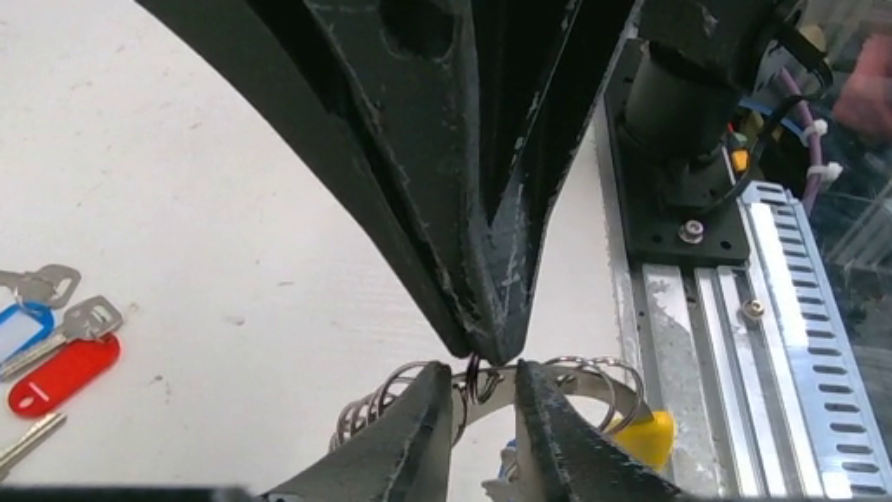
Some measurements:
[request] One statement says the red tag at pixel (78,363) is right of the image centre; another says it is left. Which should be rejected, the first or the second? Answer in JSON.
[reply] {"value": "the first"}
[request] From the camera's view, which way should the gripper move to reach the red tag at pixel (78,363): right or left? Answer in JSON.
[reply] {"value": "left"}
